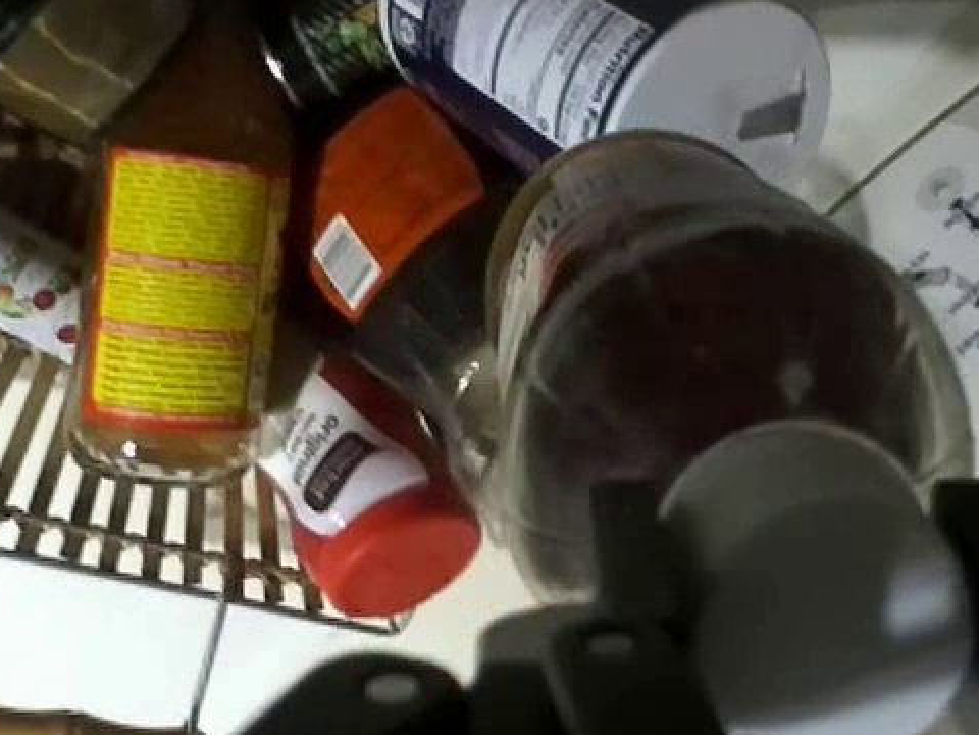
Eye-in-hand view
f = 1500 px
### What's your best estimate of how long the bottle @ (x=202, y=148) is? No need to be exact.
0.17 m

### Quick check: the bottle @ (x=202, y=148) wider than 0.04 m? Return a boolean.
true

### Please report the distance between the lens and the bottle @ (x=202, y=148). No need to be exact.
0.52 m

